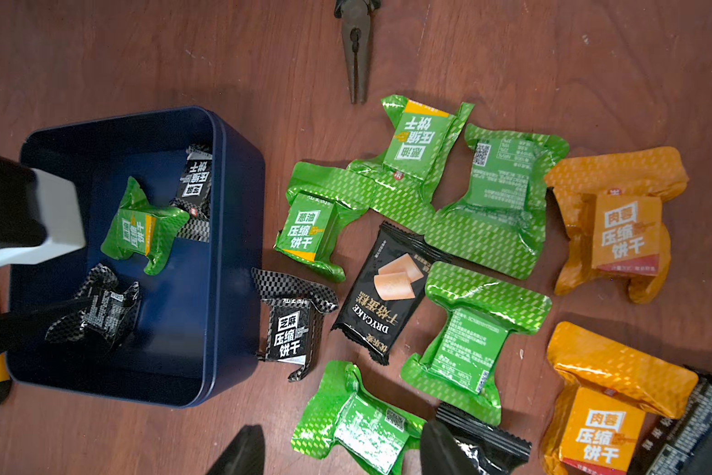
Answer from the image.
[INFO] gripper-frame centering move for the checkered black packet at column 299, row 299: 0.036 m to the left, then 0.026 m down.
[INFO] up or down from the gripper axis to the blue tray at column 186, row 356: Down.
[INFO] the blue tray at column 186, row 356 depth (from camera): 0.256 m.
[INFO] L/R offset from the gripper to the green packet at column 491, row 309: 0.088 m to the right.
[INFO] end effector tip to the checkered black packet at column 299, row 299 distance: 0.131 m.
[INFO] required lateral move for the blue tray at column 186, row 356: Left.
